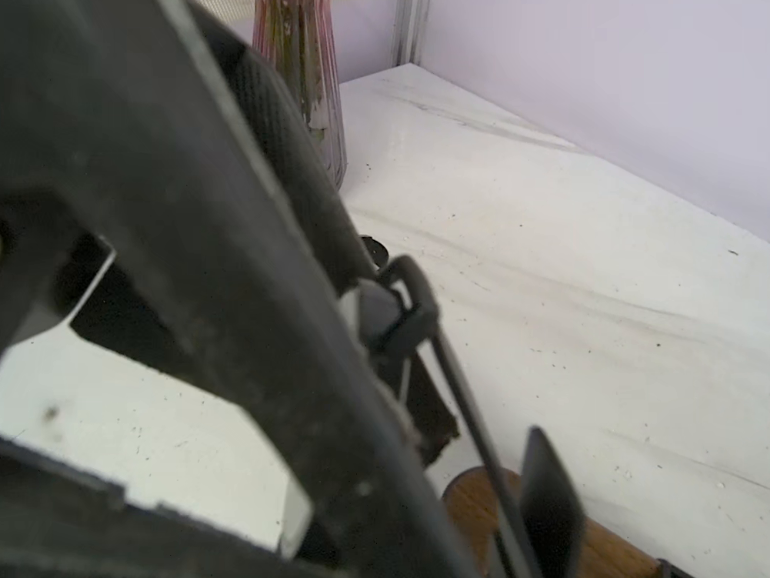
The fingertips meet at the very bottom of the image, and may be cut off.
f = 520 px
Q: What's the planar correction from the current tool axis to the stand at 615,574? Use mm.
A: right 114, then down 100
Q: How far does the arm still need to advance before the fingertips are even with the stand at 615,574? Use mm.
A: 64
